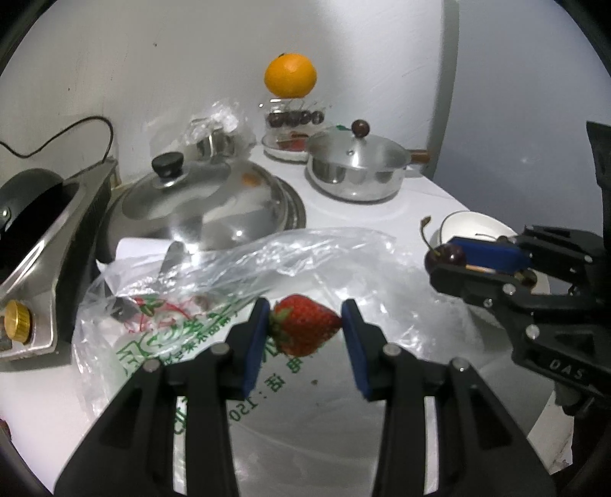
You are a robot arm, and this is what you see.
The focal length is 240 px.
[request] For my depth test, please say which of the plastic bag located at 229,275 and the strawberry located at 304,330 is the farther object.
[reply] plastic bag
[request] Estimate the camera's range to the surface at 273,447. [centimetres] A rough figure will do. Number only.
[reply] 12
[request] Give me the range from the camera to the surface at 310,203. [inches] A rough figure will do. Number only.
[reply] 13
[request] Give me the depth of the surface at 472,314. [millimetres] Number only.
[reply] 195
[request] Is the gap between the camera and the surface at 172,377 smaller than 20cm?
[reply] Yes
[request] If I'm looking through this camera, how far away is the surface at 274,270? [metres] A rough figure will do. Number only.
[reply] 0.18
